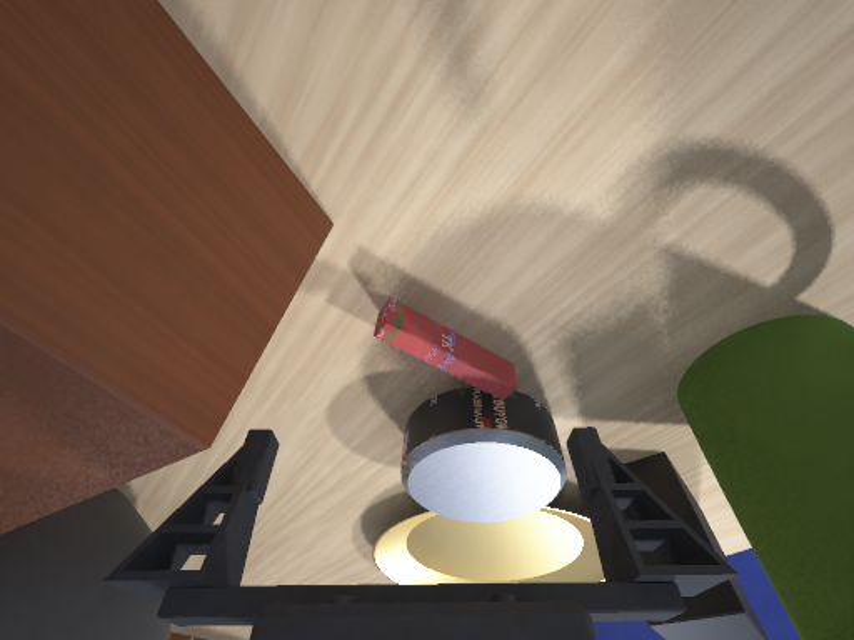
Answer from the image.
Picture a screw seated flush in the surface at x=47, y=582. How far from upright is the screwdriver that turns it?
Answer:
76 degrees
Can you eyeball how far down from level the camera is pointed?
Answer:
52 degrees
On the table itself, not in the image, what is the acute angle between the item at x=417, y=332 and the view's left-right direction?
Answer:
33 degrees
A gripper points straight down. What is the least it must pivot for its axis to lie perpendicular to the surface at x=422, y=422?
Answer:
90 degrees
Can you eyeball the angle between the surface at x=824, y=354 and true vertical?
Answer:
4 degrees
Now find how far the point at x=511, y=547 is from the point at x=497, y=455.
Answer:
0.185 m
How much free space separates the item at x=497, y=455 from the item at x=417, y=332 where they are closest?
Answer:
0.004 m
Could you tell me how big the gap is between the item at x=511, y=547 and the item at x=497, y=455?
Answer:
0.016 m
